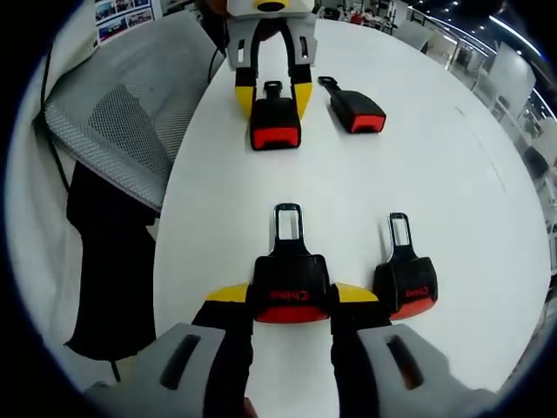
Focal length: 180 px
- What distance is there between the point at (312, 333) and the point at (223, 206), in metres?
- 0.127 metres
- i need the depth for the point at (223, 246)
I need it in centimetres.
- 14.1 centimetres
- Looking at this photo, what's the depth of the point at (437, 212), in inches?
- 6.1 inches
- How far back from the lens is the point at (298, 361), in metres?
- 0.100 metres
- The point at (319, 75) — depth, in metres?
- 0.270 metres
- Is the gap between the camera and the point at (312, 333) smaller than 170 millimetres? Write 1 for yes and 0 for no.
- 1
